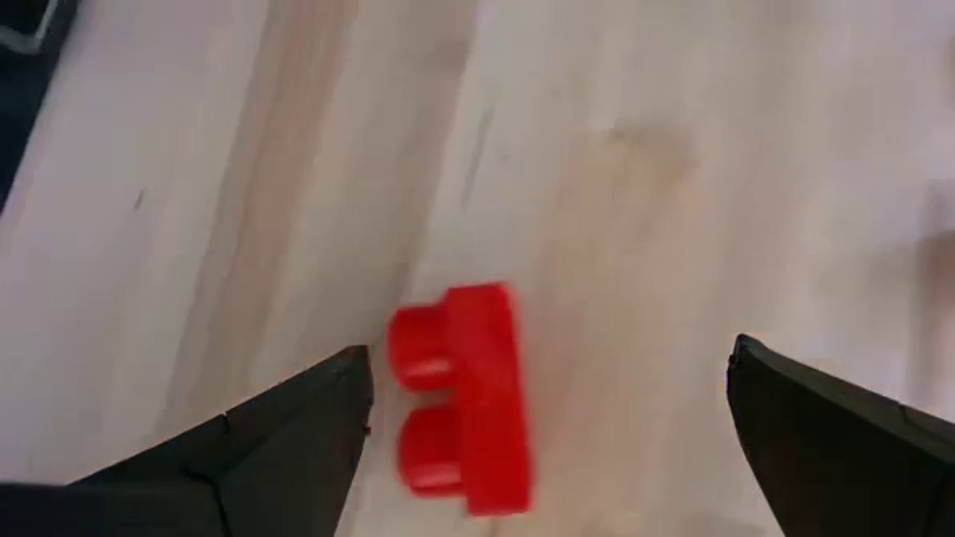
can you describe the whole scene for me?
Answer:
the camera looks down at a pale wood surface with a red studded toy brick resting on its side. dark gripper fingers come in from the lower left and lower right. there's also something dark in the top left corner and a blurry brownish shape at the right edge.
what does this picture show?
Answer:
a small red toy brick with two round studs lies on its side on a pale wooden surface, between two dark gripper fingers.
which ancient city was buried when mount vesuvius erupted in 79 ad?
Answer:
pompeii was buried, along with nearby towns like herculaneum.
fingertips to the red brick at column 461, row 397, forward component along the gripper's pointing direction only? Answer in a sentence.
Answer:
Counting only the direction the gripper points, the red brick at column 461, row 397 is ahead of the jaw tips by 3.5 centimetres.
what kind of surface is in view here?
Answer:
it's a light-coloured wooden surface with visible grain.
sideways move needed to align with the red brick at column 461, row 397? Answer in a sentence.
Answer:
The side offset from the fingertips to the red brick at column 461, row 397 works out to 2.5 centimetres to the left.
